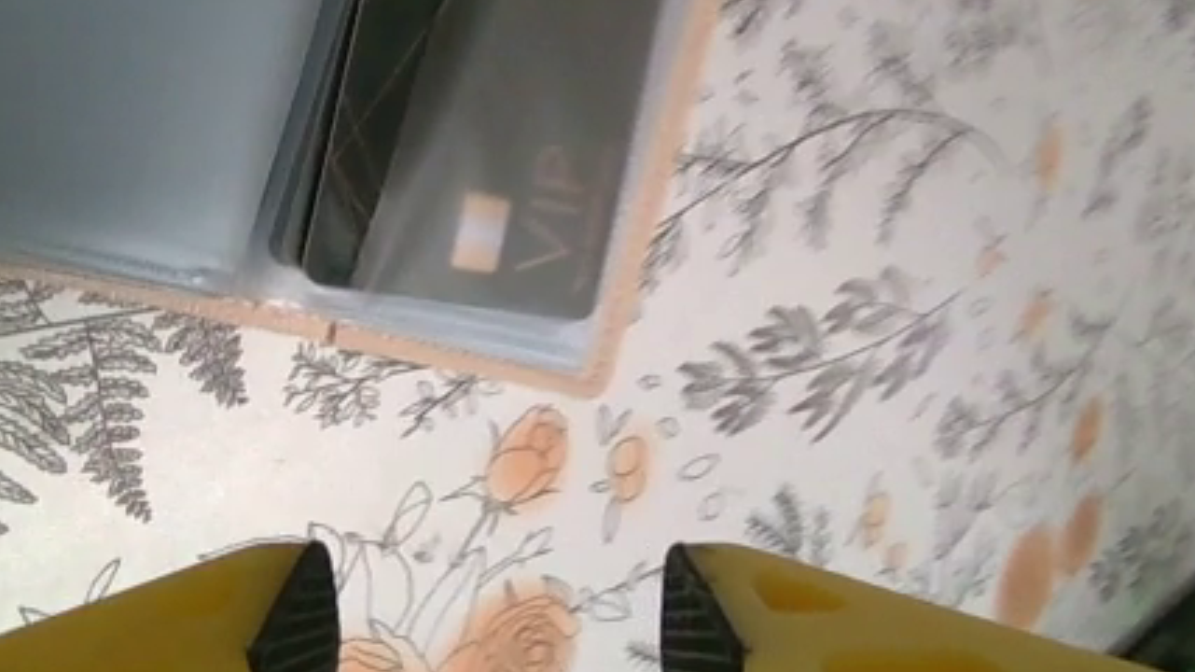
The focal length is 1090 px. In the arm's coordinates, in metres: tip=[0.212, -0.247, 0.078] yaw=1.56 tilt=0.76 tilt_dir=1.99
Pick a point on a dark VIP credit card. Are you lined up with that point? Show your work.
Dark VIP credit card: at (513, 79)
Where the gripper would land if lowered straight down: (164, 394)
Gap right in the image ≈ 0.052 m
Gap up in the image ≈ 0.040 m
Image right, in the arm's axes = (cos(yaw), sin(yaw)) = (cos(1.56), sin(1.56)) = (0.011, 1.000)
Image up, in the arm's axes = (-sin(yaw), cos(yaw)) = (-1.000, 0.011)
Move = gap right × image right + gap up × image up = 0.052 × (0.011, 1.000) + 0.040 × (-1.000, 0.011) = (-0.039, 0.052) m
Goal = tip + move = (0.212, -0.247) + (-0.039, 0.052) = (0.173, -0.195) m
Length of the move = √((-0.039)² + 0.052²) = 0.065 m
Lined up (within 0.02 m)? 0.065 ≥ 0.02, so no
